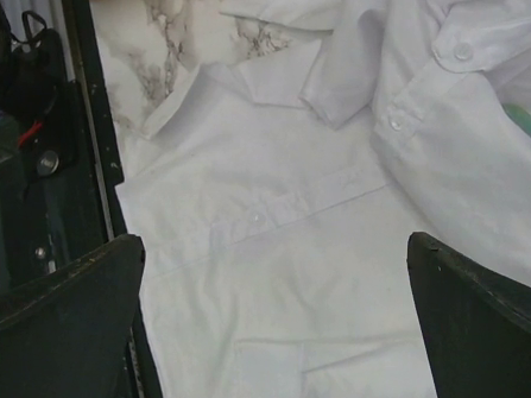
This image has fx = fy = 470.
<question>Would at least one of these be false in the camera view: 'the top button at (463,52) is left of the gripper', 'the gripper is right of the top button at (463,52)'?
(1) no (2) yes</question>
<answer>2</answer>
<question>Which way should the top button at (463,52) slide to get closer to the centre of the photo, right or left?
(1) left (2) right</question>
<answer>1</answer>
